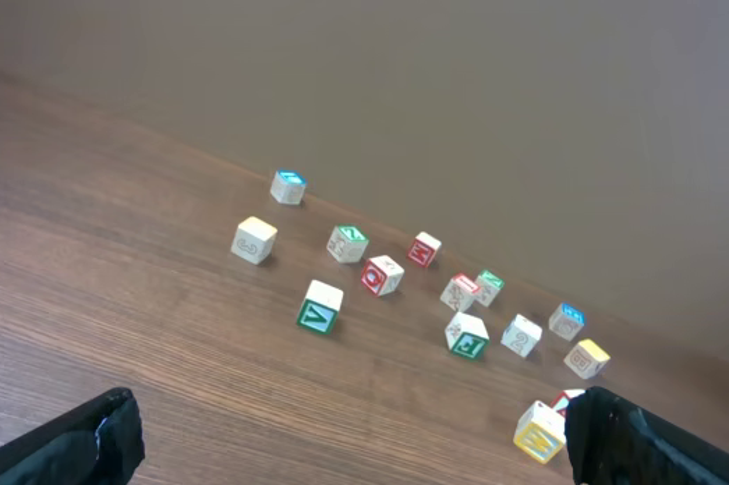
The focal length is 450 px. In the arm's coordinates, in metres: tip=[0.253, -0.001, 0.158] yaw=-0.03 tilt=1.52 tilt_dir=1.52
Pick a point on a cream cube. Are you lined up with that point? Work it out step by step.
Cream cube: pixel (254, 239)
Spot straight below the gripper: below the picture
Error right in the picture ≈ -0.044 m
Error up in the picture ≈ 0.310 m
Picture right, in the arm's axes = (cos(yaw), sin(yaw)) = (cos(-0.03), sin(-0.03)) = (1.000, -0.030)
Picture up, in the arm's axes = (-sin(yaw), cos(yaw)) = (0.030, 1.000)
Move = error right × picture right + error up × picture up = -0.044 × (1.000, -0.030) + 0.310 × (0.030, 1.000) = (-0.035, 0.311) m
Goal = tip + move = (0.253, -0.001) + (-0.035, 0.311) = (0.218, 0.310) m
Length of the move = √((-0.035)² + 0.311²) = 0.313 m
Lined up (within 0.02 m)? 0.313 ≥ 0.02, so no
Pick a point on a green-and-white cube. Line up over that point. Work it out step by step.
Green-and-white cube: pixel (464, 332)
Spot straight below the gripper: below the picture
Error right in the picture ≈ 0.172 m
Error up in the picture ≈ 0.275 m
Picture right, in the arm's axes = (cos(yaw), sin(yaw)) = (cos(-0.03), sin(-0.03)) = (1.000, -0.030)
Picture up, in the arm's axes = (-sin(yaw), cos(yaw)) = (0.030, 1.000)
Move = error right × picture right + error up × picture up = 0.172 × (1.000, -0.030) + 0.275 × (0.030, 1.000) = (0.180, 0.270) m
Goal = tip + move = (0.253, -0.001) + (0.180, 0.270) = (0.433, 0.269) m
Length of the move = √(0.180² + 0.270²) = 0.324 m
Lined up already (within 0.02 m)? 0.324 ≥ 0.02, so no
